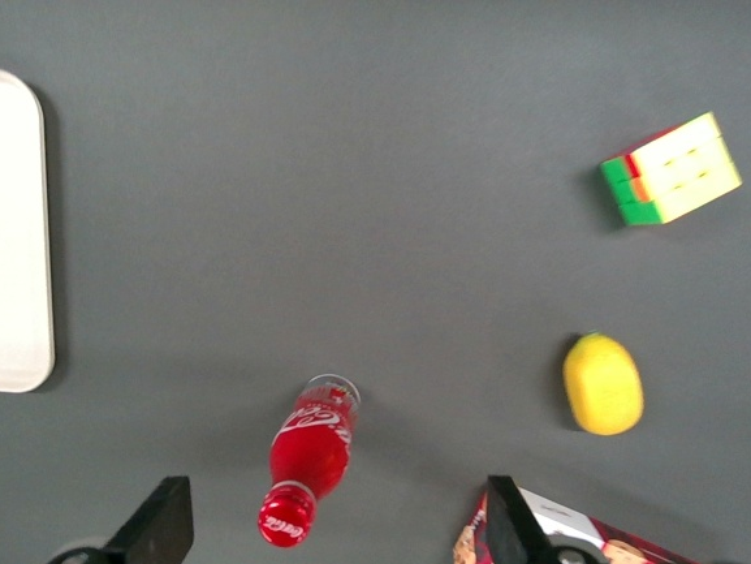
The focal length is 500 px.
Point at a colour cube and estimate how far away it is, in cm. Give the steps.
Location: (672, 168)
Edge pixels: (654, 138), (689, 211)
Size in the image = √((689 - 654)² + (211 - 138)²) = 81 px
Actual size ≈ 5.7 cm
Distance = focal length × actual size / size in the image = 500 × 5.7 / 81 = 35.2 cm
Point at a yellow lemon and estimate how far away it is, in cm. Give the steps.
Location: (601, 383)
Edge pixels: (586, 335), (618, 432)
Size in the image = √((618 - 586)² + (432 - 335)²) = 102 px
Actual size ≈ 8.0 cm
Distance = focal length × actual size / size in the image = 500 × 8.0 / 102 = 39.2 cm
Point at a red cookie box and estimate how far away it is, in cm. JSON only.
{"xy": [626, 556], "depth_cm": 41.3}
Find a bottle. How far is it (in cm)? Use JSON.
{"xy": [309, 456], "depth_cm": 30.7}
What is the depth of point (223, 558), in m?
0.47
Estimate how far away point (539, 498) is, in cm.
44.4
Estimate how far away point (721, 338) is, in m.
0.42
